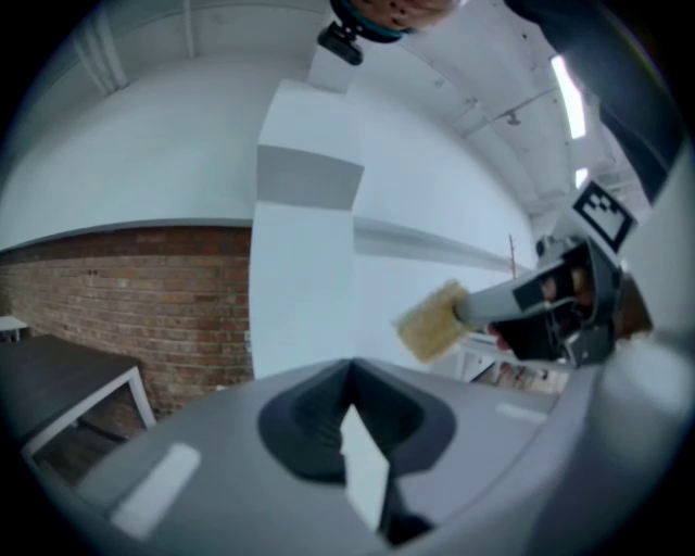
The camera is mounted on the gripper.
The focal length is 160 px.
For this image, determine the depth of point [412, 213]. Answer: Point [412, 213] has a depth from the camera of 85.2 centimeters.
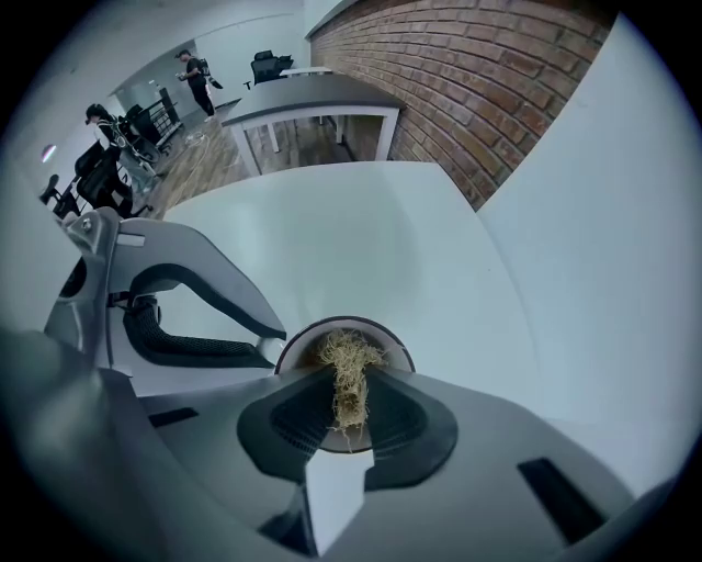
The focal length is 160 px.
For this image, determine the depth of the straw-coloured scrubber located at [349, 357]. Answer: The straw-coloured scrubber located at [349, 357] has a depth from the camera of 10.3 centimeters.
